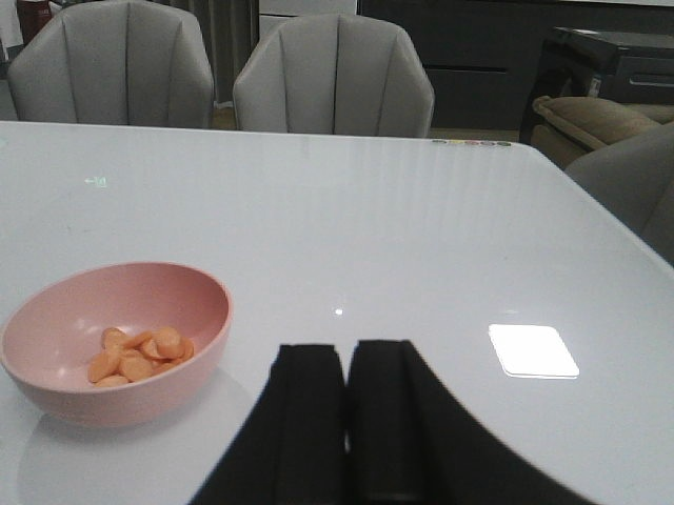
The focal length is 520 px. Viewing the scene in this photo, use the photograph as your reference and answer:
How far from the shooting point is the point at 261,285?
1.537ft

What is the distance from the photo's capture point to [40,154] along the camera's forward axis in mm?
749

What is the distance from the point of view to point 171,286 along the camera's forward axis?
383 millimetres

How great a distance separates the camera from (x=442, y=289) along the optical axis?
47.7 cm

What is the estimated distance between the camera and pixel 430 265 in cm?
51.5

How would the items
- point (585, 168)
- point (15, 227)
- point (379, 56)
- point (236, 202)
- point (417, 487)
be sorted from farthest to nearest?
1. point (379, 56)
2. point (585, 168)
3. point (236, 202)
4. point (15, 227)
5. point (417, 487)

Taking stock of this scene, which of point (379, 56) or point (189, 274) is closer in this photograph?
point (189, 274)

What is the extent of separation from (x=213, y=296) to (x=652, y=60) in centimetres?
169.0

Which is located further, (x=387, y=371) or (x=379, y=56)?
(x=379, y=56)

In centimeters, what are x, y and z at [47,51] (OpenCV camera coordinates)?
(-67.7, -44.8, 123.9)

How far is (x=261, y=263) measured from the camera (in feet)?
1.650

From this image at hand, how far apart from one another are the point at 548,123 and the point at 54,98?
4.446ft

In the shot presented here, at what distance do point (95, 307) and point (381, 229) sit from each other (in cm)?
31.3

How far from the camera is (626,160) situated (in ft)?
2.352

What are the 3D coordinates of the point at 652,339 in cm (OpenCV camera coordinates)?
(26.1, 8.1, 42.9)

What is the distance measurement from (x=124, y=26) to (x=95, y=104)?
0.207 metres

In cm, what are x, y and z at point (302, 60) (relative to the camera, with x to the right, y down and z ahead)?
(-7.6, -44.1, 127.4)

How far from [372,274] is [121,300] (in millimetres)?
224

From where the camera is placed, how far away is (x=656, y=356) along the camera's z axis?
1.344ft

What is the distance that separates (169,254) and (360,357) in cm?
43.5

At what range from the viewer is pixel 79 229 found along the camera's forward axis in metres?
0.548

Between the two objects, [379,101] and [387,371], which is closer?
[387,371]

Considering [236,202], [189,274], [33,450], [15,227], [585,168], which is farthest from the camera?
[585,168]
